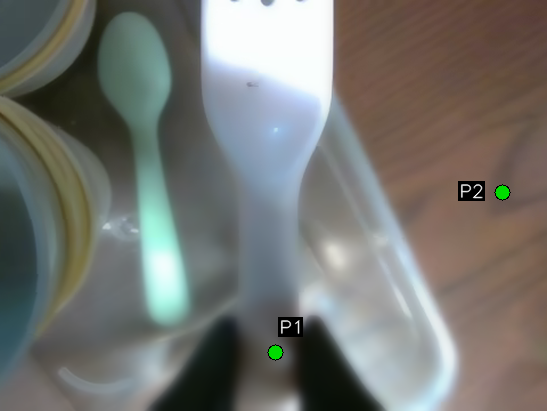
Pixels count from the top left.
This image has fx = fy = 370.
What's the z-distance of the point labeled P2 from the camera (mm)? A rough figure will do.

It's 238 mm away.

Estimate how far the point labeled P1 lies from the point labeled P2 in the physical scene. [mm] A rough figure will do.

I get 212 mm.

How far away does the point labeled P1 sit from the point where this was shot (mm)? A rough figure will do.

Somewhere near 89 mm.

